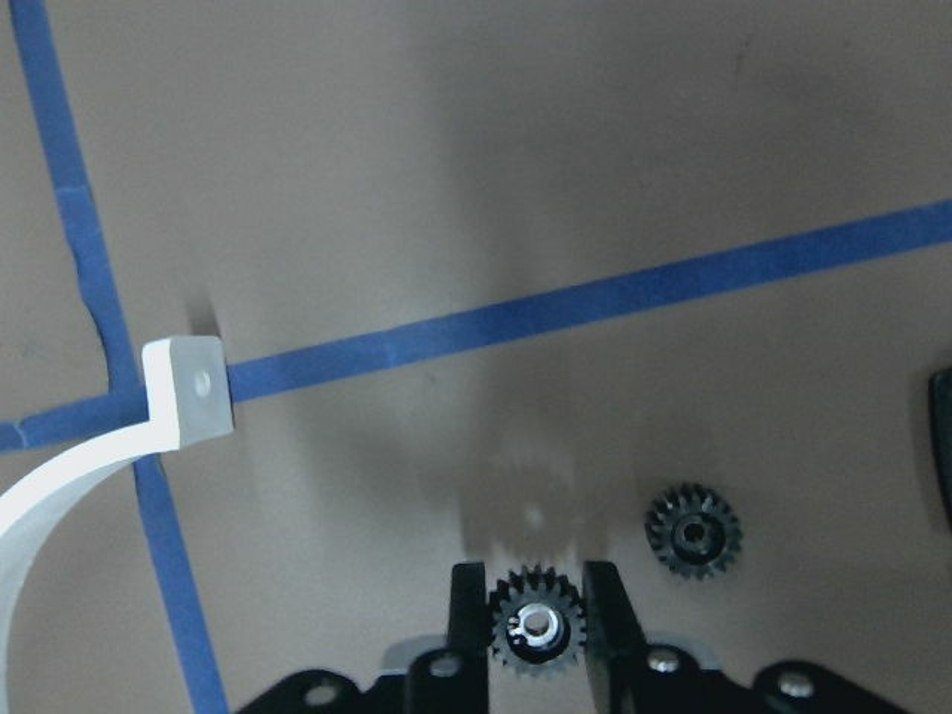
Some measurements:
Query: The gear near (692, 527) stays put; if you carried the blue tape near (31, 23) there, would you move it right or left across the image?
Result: right
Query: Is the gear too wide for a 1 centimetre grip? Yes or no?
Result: yes
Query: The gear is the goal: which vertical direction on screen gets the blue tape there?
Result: down
